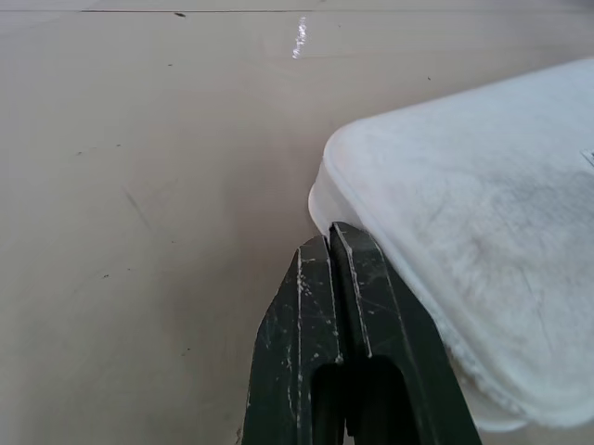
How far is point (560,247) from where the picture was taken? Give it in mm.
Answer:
about 93 mm
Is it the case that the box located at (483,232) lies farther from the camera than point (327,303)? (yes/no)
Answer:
yes
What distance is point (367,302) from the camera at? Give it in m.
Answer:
about 0.06 m
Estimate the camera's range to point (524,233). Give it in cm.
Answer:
about 9 cm
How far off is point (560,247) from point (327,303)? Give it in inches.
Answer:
about 3 in
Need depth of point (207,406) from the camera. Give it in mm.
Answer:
about 89 mm
